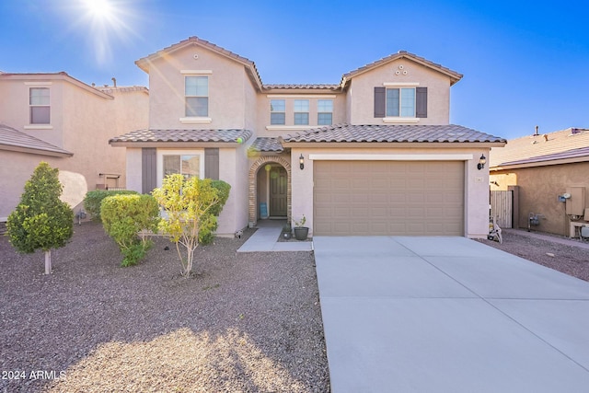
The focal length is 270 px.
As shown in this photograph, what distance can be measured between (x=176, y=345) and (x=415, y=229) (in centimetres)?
856

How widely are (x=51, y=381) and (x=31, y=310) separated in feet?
7.70

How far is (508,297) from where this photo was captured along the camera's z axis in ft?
14.5

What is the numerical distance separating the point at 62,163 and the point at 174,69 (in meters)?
7.05

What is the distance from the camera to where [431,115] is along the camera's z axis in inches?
464

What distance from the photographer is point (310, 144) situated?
9.26 m

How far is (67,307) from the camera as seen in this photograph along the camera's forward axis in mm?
4387

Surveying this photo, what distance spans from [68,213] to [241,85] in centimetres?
736

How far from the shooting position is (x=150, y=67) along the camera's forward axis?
1077 centimetres

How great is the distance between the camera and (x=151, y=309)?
4.31 meters

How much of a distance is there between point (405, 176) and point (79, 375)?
9.61m

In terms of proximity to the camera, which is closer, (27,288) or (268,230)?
(27,288)

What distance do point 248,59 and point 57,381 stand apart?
1077cm

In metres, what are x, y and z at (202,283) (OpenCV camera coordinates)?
(-1.89, 1.77, 5.43)

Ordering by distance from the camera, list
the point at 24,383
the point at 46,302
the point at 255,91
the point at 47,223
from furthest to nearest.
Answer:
1. the point at 255,91
2. the point at 47,223
3. the point at 46,302
4. the point at 24,383

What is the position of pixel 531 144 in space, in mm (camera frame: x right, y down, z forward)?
(13973, -3039, 15641)

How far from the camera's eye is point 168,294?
492cm

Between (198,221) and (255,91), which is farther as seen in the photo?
(255,91)

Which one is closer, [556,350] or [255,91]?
[556,350]

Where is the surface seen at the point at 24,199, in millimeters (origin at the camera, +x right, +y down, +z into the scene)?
(-5875, 60, 5770)

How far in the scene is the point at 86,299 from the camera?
15.4 feet

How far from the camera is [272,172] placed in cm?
1445

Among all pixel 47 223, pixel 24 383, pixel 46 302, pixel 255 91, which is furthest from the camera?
pixel 255 91
